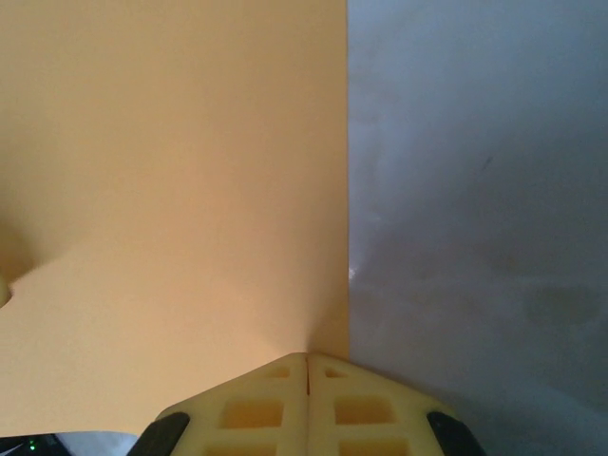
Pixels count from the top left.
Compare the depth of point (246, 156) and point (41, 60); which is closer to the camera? point (246, 156)
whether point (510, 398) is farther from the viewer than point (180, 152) No
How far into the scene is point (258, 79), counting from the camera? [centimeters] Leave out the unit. 7.5
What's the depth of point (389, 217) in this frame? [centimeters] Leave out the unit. 6.7
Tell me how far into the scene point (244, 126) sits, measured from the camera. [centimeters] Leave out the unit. 8.1
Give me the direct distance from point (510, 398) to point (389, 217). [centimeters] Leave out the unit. 3.8
